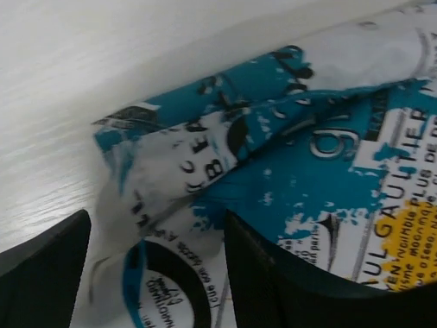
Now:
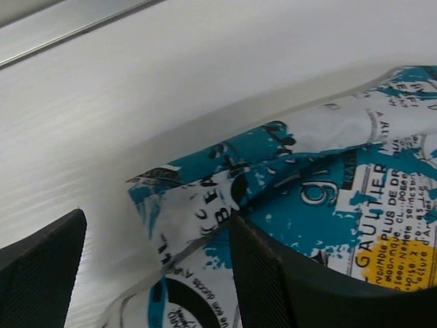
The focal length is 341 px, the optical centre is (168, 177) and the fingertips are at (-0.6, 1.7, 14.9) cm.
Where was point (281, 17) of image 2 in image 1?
out of view
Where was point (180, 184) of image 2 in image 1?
[159, 128]
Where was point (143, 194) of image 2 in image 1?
[112, 140]
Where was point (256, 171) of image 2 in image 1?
[259, 113]
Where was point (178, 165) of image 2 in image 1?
[157, 103]
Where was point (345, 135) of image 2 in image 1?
[383, 67]
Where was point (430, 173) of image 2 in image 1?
out of view
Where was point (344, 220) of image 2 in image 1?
[363, 179]
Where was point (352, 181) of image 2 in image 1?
[380, 130]
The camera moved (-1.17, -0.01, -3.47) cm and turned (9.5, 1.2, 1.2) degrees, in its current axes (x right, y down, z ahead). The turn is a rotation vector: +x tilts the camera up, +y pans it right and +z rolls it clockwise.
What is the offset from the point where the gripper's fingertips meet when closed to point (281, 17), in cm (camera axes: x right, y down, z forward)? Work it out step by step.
In image 1: out of view, so can't triangulate
Depth ≈ 19.5 cm
Right of the camera ≈ 6.5 cm
Down from the camera ≈ -9.3 cm
From the fingertips = (right, down, depth) − fingertips = (6.5, -9.3, 19.5) − (-0.6, 1.7, 14.9) = (7.1, -11.0, 4.6) cm
Would closing now pinch that exact spot? no
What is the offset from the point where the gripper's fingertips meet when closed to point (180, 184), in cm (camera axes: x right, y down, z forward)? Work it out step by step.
In image 1: (159, 128)
Lens distortion: small
Without the rotation = (159, 128) rotated by (-9.5, -1.2, -1.2) degrees = (152, 185)
Parallax in x = 152 − 180 = -28 px
Pixels from centre = 152 − 168 = -16 px
Depth = (focal length × move right − pixels from centre × move ahead) ÷ parallax = (341 × (-1.17) − (-16) × (-3.47)) ÷ (-28) = (-398.97 − 55.52) ÷ (-28) = -454.49 ÷ (-28) = 16.2 cm
Right of the camera = (x − centre x) × depth ÷ focal length = (180 − 168) × 16.2 ÷ 341 = 0.6 cm
Down from the camera = (y − centre y) × depth ÷ focal length = (184 − 177) × 16.2 ÷ 341 = 0.3 cm
From the fingertips = (right, down, depth) − fingertips = (0.6, 0.3, 16.2) − (-0.6, 1.7, 14.9) = (1.2, -1.4, 1.3) cm
Would closing now pinch that exact spot? no
